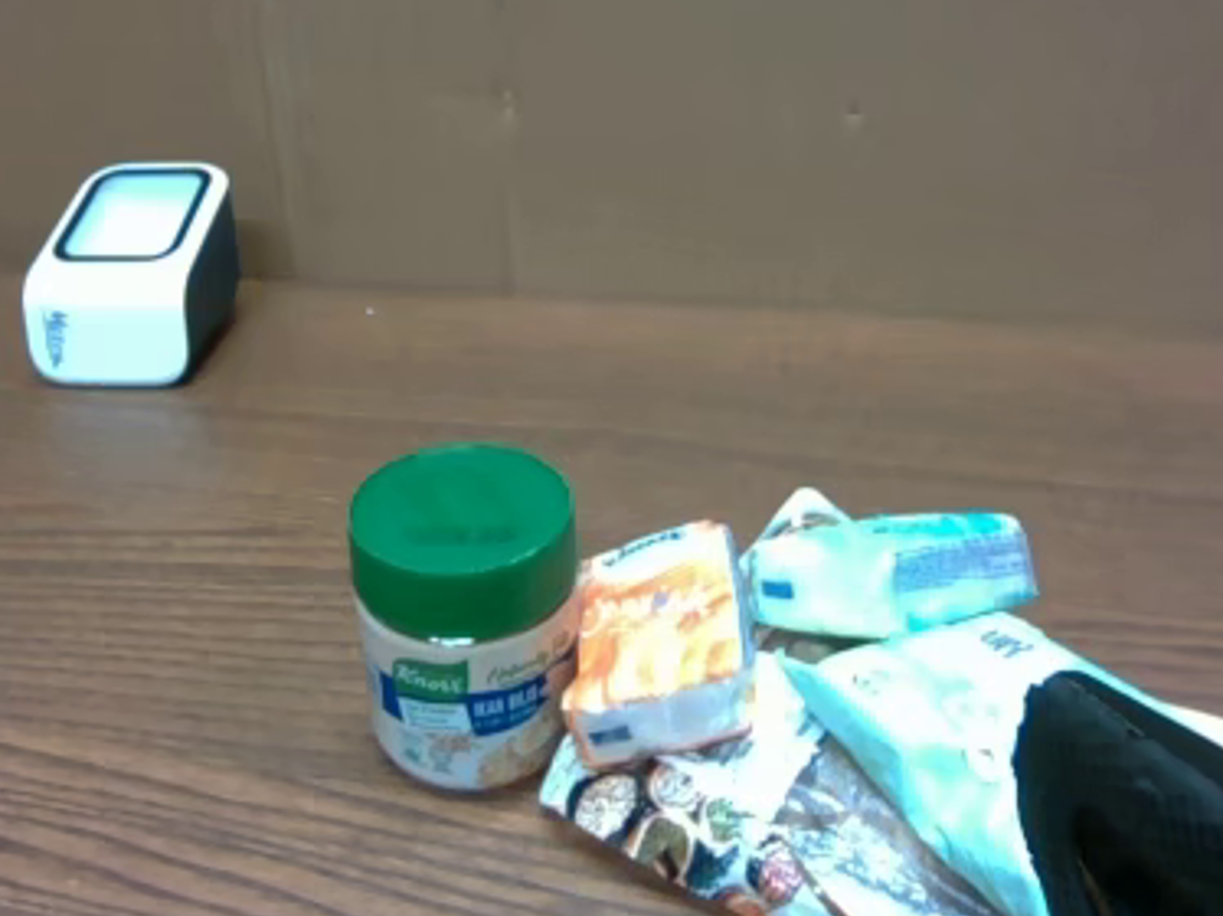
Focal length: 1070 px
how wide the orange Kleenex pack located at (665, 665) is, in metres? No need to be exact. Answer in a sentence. Width-wise, the orange Kleenex pack located at (665, 665) comes in at 0.05 m.
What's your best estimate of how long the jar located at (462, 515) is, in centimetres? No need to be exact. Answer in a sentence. The maximum extent of the jar located at (462, 515) is roughly 10 cm.
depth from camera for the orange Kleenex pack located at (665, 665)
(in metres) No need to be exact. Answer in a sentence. The z-distance from the camera to the orange Kleenex pack located at (665, 665) is 0.29 m.
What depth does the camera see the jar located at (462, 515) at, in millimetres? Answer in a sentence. Looking through the camera, the jar located at (462, 515) is about 299 mm away.
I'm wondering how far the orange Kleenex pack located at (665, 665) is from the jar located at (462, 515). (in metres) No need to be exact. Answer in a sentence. The distance of the jar located at (462, 515) from the orange Kleenex pack located at (665, 665) is about 0.07 m.
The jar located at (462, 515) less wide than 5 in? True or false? True.
